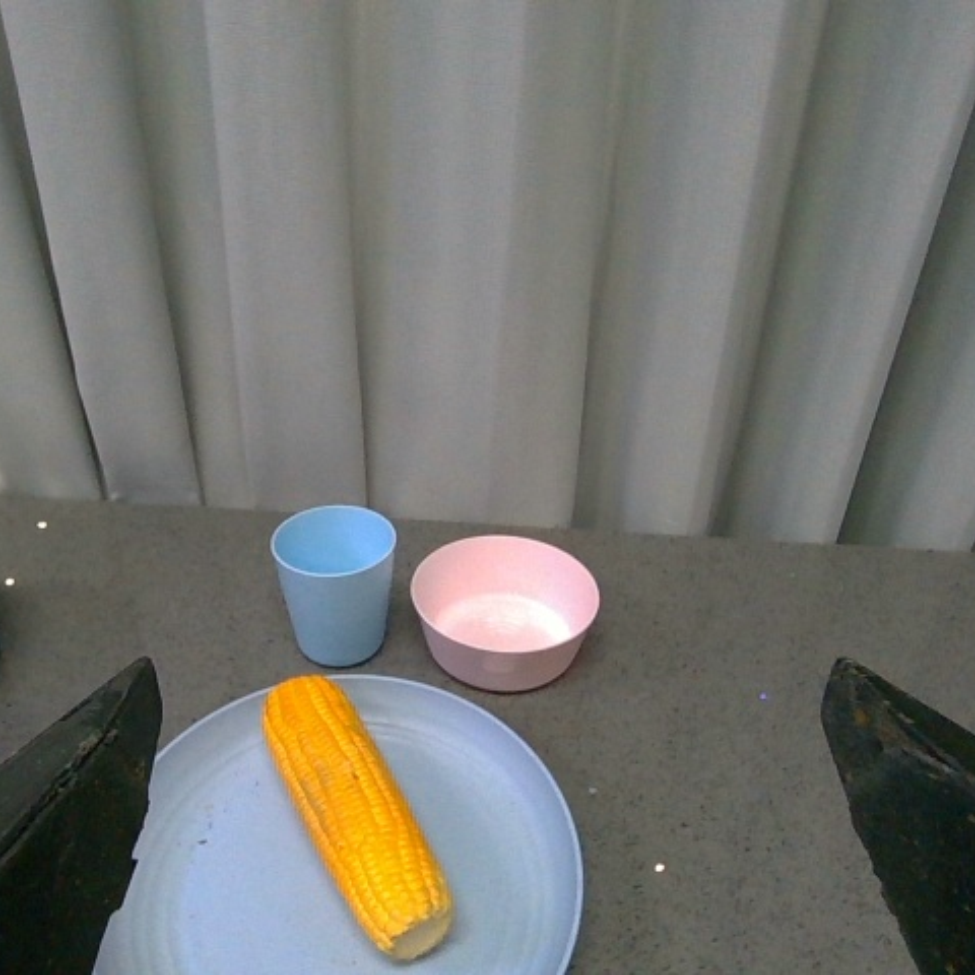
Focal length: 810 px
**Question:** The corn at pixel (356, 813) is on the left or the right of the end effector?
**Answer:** Left.

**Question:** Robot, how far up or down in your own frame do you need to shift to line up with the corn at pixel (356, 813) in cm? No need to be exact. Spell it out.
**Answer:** Twenty-four centimetres down.

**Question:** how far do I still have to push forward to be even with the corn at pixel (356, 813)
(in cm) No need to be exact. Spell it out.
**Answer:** Seventeen centimetres.

